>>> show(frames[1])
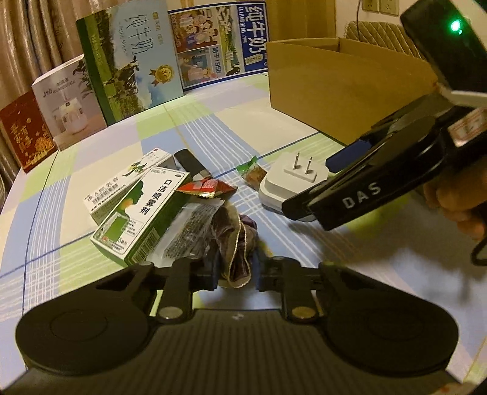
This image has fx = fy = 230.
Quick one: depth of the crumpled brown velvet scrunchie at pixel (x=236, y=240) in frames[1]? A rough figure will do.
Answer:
14 cm.
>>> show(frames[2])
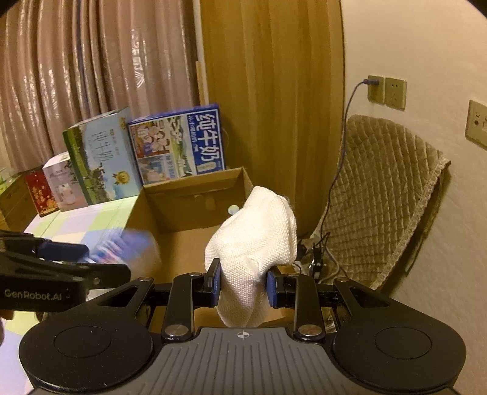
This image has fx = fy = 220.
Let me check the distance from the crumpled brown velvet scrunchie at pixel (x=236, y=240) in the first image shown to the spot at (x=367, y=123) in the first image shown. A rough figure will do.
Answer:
22 cm.
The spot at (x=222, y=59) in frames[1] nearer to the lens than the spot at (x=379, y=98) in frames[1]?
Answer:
No.
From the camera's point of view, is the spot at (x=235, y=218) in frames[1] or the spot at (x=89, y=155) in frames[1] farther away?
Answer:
The spot at (x=89, y=155) in frames[1].
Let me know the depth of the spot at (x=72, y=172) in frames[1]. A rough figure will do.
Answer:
33 cm.
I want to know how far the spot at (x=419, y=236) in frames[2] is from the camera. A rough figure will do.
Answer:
48 cm.
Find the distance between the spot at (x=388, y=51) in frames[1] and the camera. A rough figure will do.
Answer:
30 cm.
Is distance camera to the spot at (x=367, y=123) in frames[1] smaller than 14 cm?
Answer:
No.
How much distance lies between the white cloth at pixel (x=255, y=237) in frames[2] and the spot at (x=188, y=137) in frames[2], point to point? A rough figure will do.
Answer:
57 cm.
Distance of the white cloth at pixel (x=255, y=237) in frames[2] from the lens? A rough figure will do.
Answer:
13 cm.
